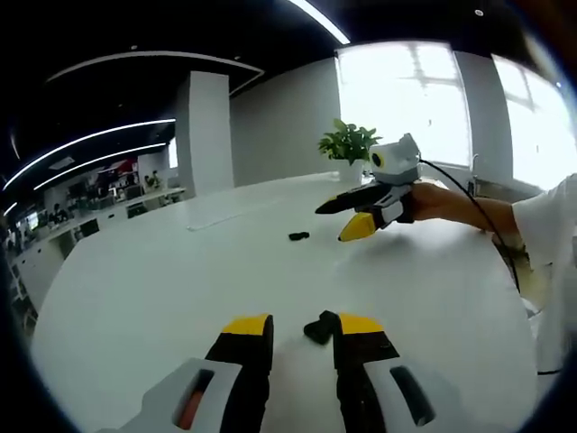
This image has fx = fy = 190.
The distance from the camera to point (363, 325) is 8.6 centimetres.
Of the two, point (310, 140) and point (450, 272), the one nearest the camera is point (450, 272).
In this image, the depth of point (331, 95) is roughly 215.4 centimetres.
The vector from point (363, 325) to point (331, 95) has a length of 282.2 centimetres.
Of point (256, 170) and point (180, 357), the one in front from the camera's view is point (180, 357).
